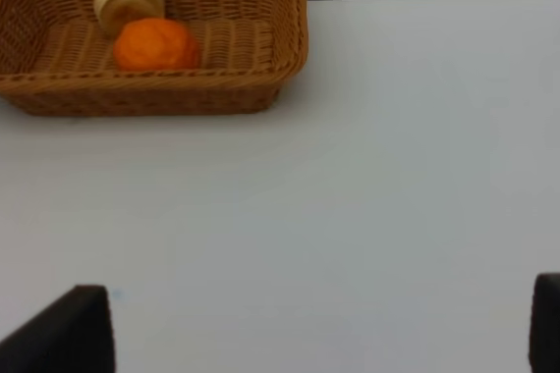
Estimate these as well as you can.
how far forward must the claw go to be level with the orange
[millimeters] Answer: 390
The orange sideways from the fingers: how far? [millimeters] Use signs: + is right. Answer: -121
Which side would I find the tan basket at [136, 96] on relative to my fingers, left or right? Answer: left
Please tell me the depth of the tan basket as seen from the camera. [millimeters] Answer: 508
